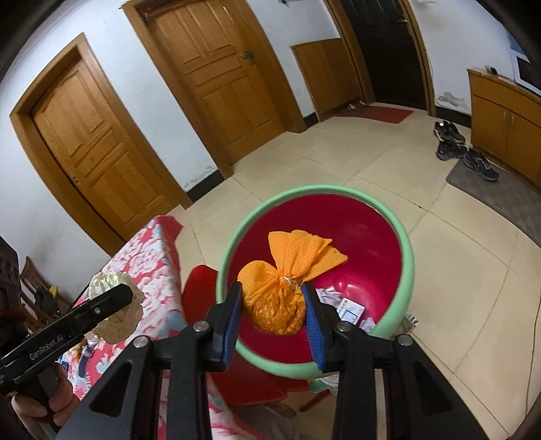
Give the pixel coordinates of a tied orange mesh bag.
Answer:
(281, 288)

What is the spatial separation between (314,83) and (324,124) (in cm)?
45.9

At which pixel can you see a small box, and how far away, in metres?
[350,310], 0.359 metres

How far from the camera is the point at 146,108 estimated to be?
1.158 metres

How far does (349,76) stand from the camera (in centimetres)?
171.2

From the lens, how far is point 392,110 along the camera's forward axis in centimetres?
160.5

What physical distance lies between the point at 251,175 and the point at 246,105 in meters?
0.777

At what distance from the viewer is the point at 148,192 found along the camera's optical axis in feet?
5.566

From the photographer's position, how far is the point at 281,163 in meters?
1.593

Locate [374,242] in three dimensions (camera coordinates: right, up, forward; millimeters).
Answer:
(152, -11, 279)

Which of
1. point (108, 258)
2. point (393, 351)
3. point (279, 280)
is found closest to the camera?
point (393, 351)

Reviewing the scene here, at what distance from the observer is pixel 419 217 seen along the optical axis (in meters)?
0.764

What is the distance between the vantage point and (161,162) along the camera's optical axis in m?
1.440

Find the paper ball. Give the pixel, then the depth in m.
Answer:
(122, 326), 0.134 m

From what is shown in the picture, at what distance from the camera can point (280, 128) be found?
203.9 centimetres

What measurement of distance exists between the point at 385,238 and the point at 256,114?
2.030 m

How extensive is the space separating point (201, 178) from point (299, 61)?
58.03 inches

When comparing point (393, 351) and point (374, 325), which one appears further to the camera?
point (374, 325)

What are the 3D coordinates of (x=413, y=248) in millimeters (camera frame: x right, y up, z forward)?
(571, -54, 690)

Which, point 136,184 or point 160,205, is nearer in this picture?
point 136,184

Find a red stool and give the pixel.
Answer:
(203, 281)
